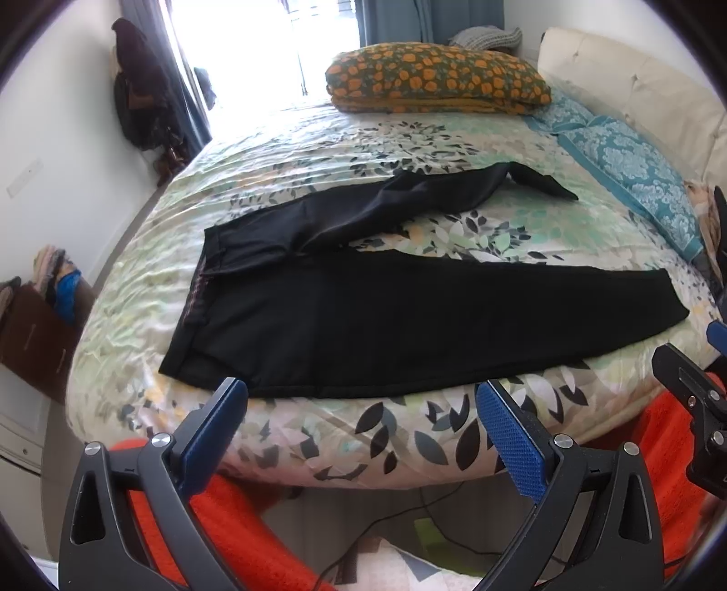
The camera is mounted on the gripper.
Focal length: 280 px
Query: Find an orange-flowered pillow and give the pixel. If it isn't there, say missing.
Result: x=436, y=77
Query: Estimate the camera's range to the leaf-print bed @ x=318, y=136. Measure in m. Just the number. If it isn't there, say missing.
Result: 0.828
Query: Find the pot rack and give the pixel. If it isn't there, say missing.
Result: missing
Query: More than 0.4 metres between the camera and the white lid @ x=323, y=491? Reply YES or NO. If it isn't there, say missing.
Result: missing
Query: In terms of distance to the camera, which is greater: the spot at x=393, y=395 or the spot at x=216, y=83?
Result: spot at x=216, y=83
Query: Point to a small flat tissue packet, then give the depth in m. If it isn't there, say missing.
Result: missing
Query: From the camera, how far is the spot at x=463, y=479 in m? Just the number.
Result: 0.261
